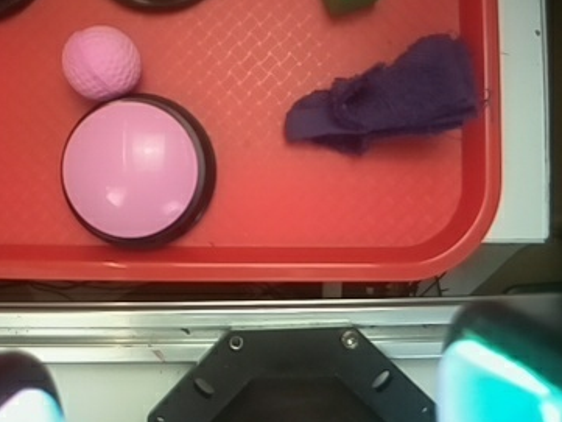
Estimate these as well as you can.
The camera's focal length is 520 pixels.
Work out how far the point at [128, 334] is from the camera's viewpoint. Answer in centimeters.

27.9

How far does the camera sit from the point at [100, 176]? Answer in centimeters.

26.1

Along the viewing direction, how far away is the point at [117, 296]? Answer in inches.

11.5

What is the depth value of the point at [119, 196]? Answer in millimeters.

262

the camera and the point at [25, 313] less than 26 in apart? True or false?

true

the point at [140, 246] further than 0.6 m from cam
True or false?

false

